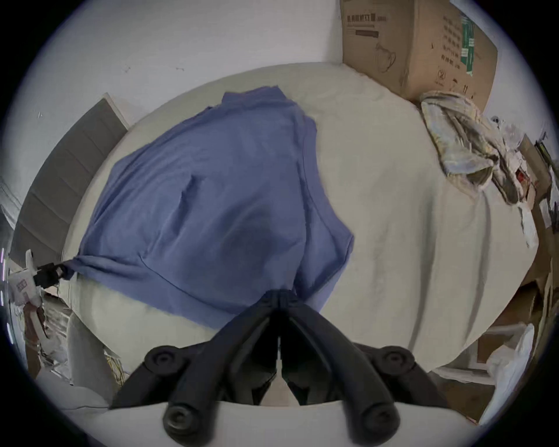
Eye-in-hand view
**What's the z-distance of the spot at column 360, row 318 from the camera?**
121 mm or so.

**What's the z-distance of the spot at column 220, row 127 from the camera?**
286 mm or so.

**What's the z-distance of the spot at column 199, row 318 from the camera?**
144 mm or so.

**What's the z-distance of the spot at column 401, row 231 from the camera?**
150 mm or so.

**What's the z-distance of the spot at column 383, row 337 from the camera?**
108 mm or so.

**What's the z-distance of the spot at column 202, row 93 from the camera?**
533 mm or so.

